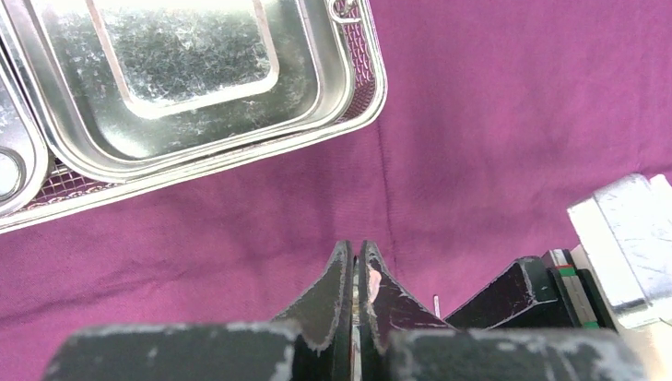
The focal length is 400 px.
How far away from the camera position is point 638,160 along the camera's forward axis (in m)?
0.411

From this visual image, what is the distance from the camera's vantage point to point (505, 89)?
34.1 cm

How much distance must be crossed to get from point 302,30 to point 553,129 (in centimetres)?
25.1

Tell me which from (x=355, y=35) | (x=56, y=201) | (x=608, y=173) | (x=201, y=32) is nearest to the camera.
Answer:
(x=56, y=201)

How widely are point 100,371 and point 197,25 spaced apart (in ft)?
0.833

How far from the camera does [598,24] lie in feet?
1.225

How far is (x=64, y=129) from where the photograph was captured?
220 millimetres

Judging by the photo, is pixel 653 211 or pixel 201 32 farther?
pixel 201 32

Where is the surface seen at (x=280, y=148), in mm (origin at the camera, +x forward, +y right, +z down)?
(214, -29, -22)

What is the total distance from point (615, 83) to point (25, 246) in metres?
0.505

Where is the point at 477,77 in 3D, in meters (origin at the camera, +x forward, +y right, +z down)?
(0.330, 0.120, -0.095)

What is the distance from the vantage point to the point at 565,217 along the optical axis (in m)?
0.381

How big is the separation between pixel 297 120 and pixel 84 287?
16.5 centimetres

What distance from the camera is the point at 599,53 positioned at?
14.84 inches

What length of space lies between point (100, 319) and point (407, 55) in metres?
0.276

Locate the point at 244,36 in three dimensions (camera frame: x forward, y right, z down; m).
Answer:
(0.259, -0.057, -0.097)

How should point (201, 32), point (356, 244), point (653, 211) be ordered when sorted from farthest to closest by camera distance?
point (356, 244)
point (201, 32)
point (653, 211)

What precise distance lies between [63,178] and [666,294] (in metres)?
0.242

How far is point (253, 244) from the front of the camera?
0.909ft

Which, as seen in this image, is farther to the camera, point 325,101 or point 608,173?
point 608,173

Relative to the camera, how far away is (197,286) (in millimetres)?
267

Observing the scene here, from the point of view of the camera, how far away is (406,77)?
0.306 meters

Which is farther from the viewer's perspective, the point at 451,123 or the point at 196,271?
the point at 451,123
